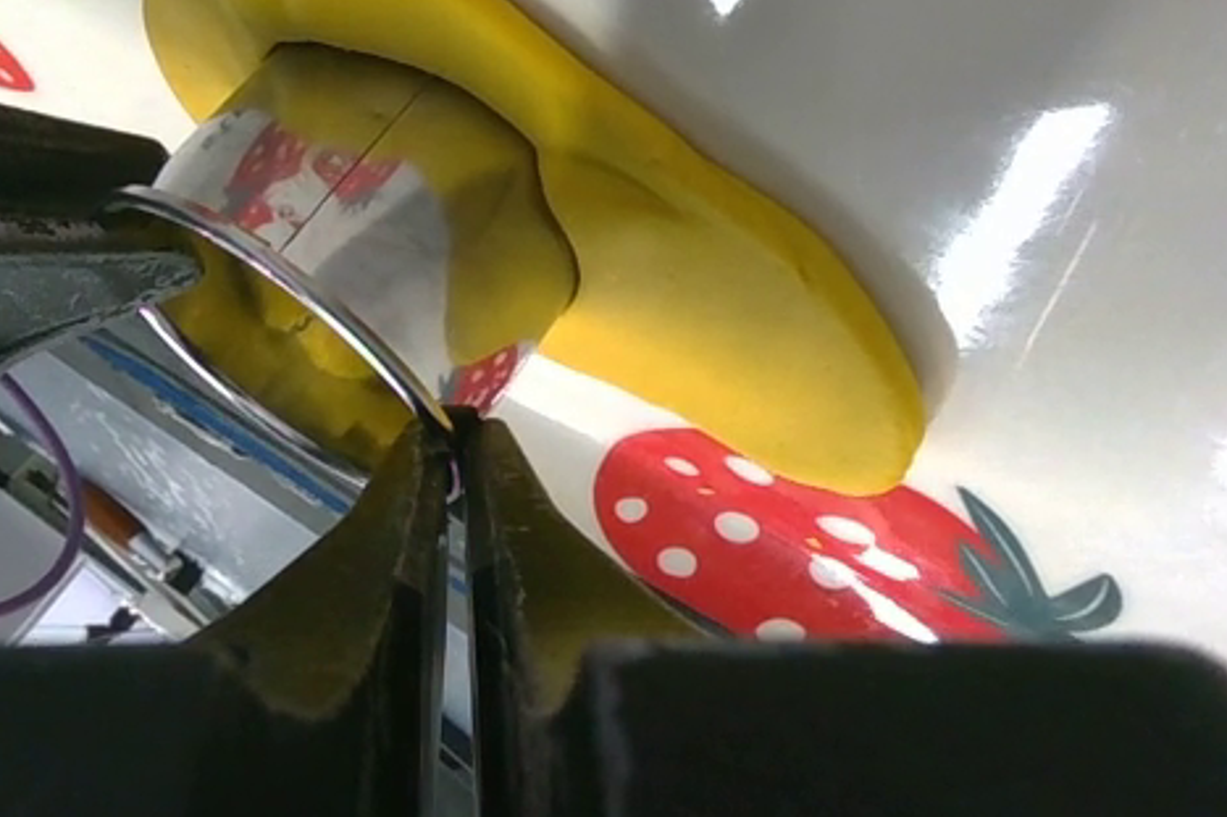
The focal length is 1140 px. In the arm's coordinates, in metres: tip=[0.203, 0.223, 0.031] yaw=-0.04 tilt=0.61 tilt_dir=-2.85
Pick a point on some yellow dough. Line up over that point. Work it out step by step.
Yellow dough: at (721, 319)
Spot straight below the gripper: (516, 353)
Error right in the picture: about 0.023 m
Error up in the picture: about 0.018 m
Picture right, in the arm's axes = (cos(yaw), sin(yaw)) = (cos(-0.04), sin(-0.04)) = (0.999, -0.040)
Picture up, in the arm's axes = (-sin(yaw), cos(yaw)) = (0.040, 0.999)
Move = error right * picture right + error up * picture up = 0.023 * (0.999, -0.040) + 0.018 * (0.040, 0.999) = (0.024, 0.017) m
New position = tip + move = (0.203, 0.223) + (0.024, 0.017) = (0.227, 0.240) m
Length of the move = sqrt(0.024^2 + 0.017^2) = 0.029 m
Already lined up (within 0.02 m)? 0.029 >= 0.02, so no
